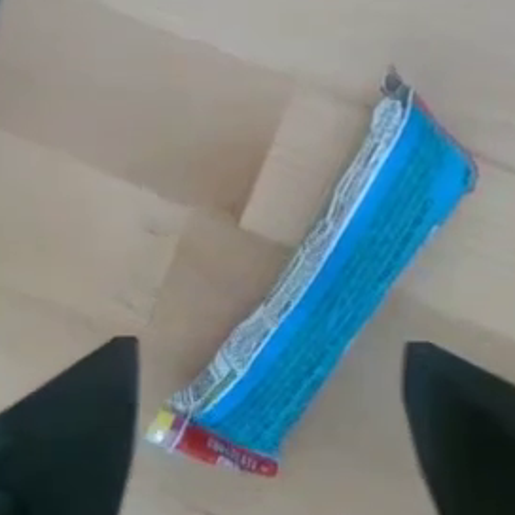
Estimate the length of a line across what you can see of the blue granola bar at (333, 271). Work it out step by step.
True size ≈ 12.1 cm
Edge pixels: (206, 461), (436, 120)
Apparent size = √((436 − 206)² + (461 − 120)²) = 411 px
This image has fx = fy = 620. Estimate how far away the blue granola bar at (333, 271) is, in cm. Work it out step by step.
Depth = focal length × true size ÷ apparent size = 620 × 12.1 ÷ 411 = 18.3 cm
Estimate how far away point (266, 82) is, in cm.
18.1
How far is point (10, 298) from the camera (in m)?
0.204
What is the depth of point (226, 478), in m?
0.207
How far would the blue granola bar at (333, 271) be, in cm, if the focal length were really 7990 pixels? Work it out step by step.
Depth = focal length × true size ÷ apparent size = 7990 × 12.1 ÷ 411 = 235.2 cm
